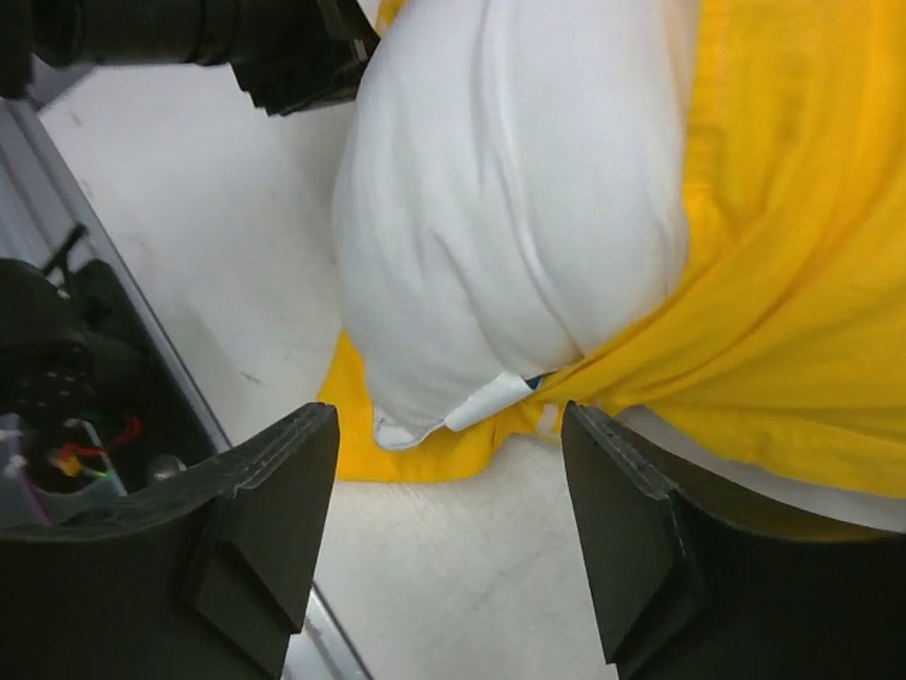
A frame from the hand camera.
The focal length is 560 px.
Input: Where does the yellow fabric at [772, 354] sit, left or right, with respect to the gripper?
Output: Right, that's it.
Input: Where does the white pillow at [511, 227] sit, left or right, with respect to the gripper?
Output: Right, that's it.
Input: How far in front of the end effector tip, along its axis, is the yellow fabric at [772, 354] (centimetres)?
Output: I'd say 4.5 centimeters.
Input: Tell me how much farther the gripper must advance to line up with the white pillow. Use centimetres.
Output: 8.8 centimeters in the pointing direction.
